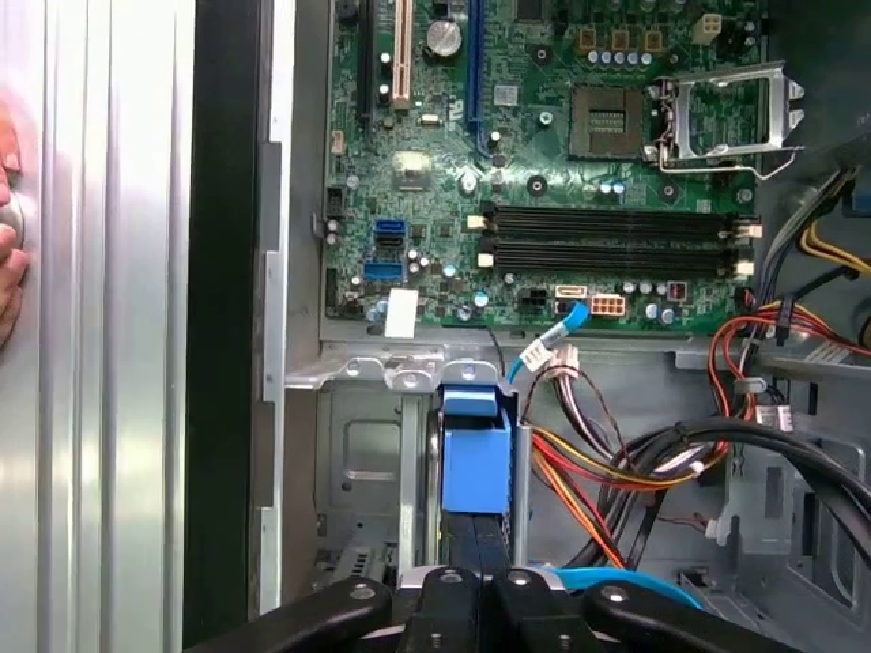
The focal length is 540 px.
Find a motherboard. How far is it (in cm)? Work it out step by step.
Pixel: (497, 187)
Edge pixels: (328, 166), (751, 166)
Span in the image = 751 − 328 = 423 px
Real span ≈ 23.5 cm
Depth = focal length × real span / span in the image = 540 × 23.5 / 423 = 30.0 cm
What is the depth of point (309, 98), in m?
0.272
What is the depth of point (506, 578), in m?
0.115
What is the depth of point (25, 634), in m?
0.334
